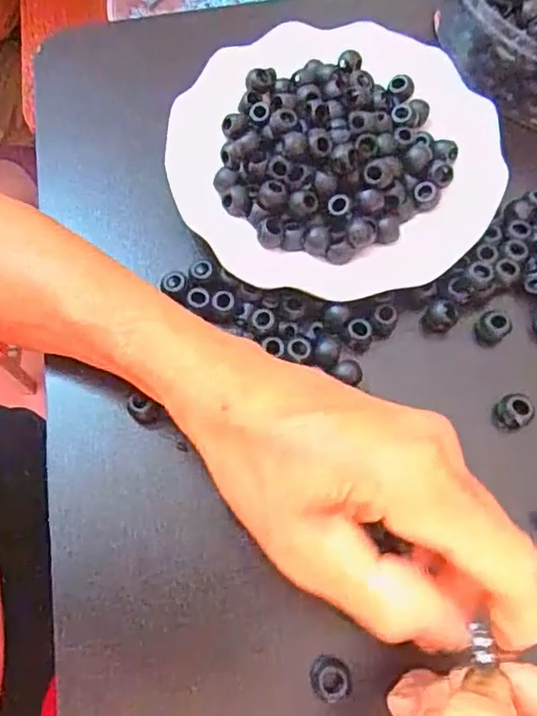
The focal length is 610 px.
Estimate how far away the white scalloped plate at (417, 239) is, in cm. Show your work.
Opposite edges: (164, 168), (508, 168)
True size ≈ 19.3 cm
Size in the image = 508 - 164 = 344 px
Depth = focal length × true size / size in the image = 610 × 19.3 / 344 = 34.2 cm
